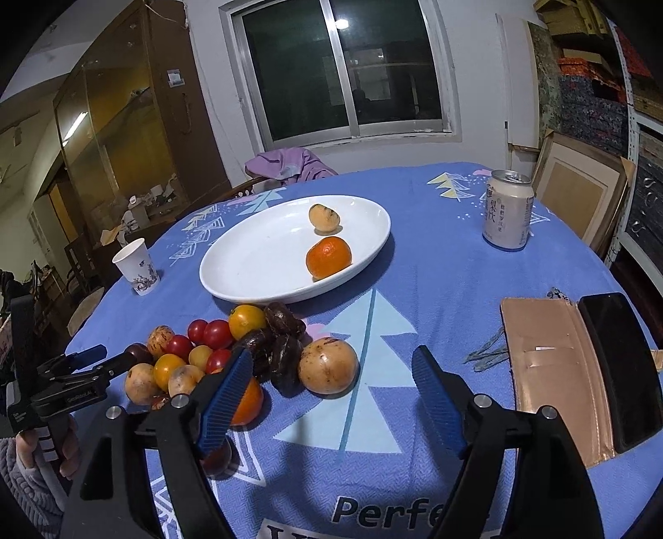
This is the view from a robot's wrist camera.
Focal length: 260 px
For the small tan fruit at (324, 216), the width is 4.6 cm.
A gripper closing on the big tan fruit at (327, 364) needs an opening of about 4.1 cm.
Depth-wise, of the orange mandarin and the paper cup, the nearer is the orange mandarin.
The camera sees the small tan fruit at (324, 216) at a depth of 34.1 cm.
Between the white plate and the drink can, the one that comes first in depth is the drink can.
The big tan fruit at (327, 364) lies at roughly 16.5 cm from the camera.
